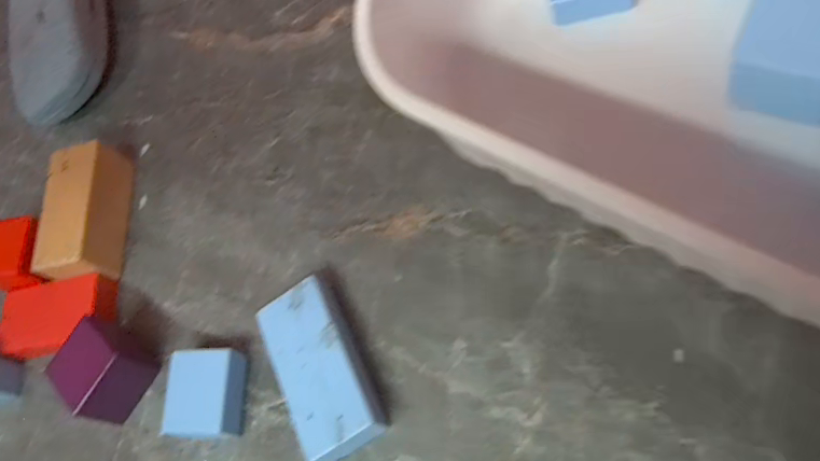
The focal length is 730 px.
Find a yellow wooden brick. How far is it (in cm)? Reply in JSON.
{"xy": [80, 235], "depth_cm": 33.4}
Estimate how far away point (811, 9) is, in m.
0.224
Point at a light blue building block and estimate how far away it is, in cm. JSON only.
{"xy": [798, 32], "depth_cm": 22.3}
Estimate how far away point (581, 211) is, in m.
0.261
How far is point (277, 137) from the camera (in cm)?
34.4
